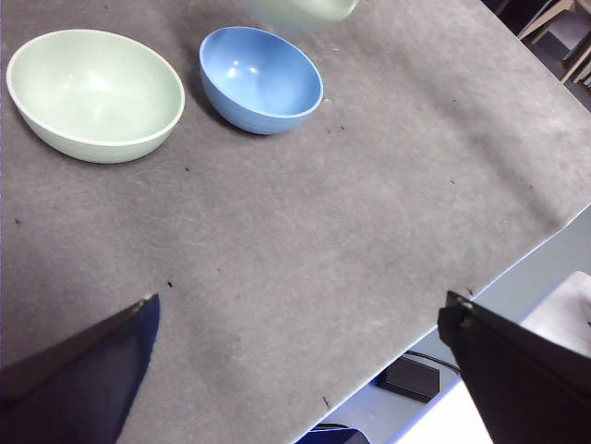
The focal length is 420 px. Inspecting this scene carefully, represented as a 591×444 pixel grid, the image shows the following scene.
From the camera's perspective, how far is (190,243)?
1.210 ft

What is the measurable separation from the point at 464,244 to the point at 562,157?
0.35m

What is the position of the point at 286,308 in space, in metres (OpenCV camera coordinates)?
(-0.014, 0.076, 0.370)

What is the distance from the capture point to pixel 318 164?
483mm

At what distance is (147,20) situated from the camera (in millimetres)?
504

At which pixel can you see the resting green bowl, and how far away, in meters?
[96,92], 0.402 meters

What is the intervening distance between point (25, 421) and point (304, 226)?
35.6cm

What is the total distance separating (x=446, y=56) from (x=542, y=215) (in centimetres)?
33.0

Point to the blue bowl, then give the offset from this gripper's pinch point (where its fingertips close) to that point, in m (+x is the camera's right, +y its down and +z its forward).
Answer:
(259, 79), offset (-0.050, -0.197, 0.367)

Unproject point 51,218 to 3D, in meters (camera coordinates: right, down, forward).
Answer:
(-0.199, -0.003, 0.335)

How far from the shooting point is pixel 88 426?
95mm

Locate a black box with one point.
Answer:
(410, 378)

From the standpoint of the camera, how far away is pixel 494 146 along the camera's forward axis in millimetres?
646

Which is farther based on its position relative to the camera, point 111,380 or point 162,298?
point 162,298

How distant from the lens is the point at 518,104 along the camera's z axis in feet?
2.46

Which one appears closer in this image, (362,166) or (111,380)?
(111,380)

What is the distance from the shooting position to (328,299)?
1.283ft

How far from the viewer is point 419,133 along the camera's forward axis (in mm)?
589

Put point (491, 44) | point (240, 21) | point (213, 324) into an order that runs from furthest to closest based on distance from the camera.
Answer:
point (491, 44) → point (240, 21) → point (213, 324)

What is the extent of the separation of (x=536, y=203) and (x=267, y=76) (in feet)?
1.38
